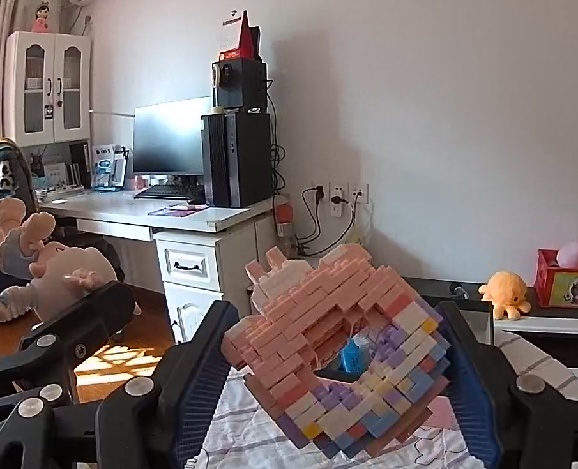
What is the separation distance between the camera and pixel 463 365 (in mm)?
82

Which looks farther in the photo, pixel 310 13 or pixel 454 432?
pixel 310 13

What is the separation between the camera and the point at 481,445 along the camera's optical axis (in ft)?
0.213

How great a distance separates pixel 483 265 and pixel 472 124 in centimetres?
57.1

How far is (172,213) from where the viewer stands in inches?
58.46

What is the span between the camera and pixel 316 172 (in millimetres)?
1683

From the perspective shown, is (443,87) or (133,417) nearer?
(133,417)

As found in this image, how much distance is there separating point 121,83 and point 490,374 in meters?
2.480

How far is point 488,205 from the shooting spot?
1396 millimetres

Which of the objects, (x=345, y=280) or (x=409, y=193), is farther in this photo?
(x=409, y=193)

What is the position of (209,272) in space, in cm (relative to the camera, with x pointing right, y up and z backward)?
(-28.1, -13.3, -136.4)

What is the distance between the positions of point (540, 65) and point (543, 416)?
1.591 m

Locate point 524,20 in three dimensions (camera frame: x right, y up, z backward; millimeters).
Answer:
(897, 827, -1157)

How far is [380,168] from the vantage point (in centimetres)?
155.8

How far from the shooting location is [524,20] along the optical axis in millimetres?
1158

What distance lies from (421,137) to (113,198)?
5.089 ft

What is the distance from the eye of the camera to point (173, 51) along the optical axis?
189.3 cm

